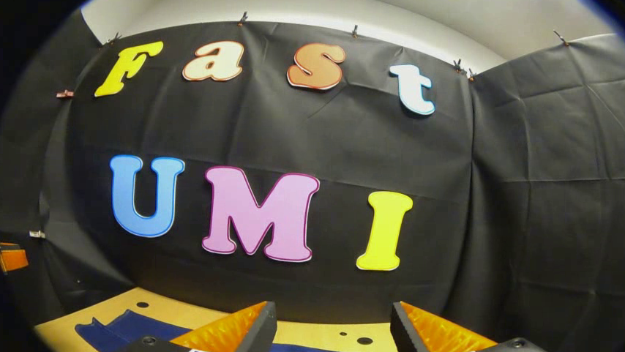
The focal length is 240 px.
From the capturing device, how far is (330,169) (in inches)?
28.66

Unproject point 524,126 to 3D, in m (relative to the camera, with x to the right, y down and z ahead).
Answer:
(0.813, -0.254, 0.620)

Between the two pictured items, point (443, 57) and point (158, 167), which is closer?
point (158, 167)

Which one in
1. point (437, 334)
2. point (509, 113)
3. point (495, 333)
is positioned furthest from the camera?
point (509, 113)

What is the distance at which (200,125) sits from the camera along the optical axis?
0.69 m

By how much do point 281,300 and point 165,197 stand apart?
554 mm

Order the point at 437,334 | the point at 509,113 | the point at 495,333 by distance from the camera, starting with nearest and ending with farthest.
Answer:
the point at 437,334 < the point at 495,333 < the point at 509,113

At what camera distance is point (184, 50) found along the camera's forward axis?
693 millimetres

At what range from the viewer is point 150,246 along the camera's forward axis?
65.1cm

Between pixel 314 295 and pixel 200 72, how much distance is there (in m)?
0.99

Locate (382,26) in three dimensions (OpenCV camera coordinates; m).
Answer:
(0.317, -0.859, 0.909)

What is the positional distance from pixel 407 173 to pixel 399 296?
522 millimetres

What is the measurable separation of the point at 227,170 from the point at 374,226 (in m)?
0.51

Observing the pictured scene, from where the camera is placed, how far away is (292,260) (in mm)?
691

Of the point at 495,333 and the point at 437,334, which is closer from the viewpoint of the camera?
the point at 437,334

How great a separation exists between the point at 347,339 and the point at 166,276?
701 millimetres

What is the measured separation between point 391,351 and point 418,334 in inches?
28.34

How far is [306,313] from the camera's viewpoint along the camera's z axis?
70.6 cm

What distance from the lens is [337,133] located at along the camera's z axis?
74.3 centimetres

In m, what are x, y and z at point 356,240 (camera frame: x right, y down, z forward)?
(0.142, 0.235, 0.721)

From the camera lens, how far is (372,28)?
2.924 ft

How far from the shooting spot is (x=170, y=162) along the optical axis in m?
0.67
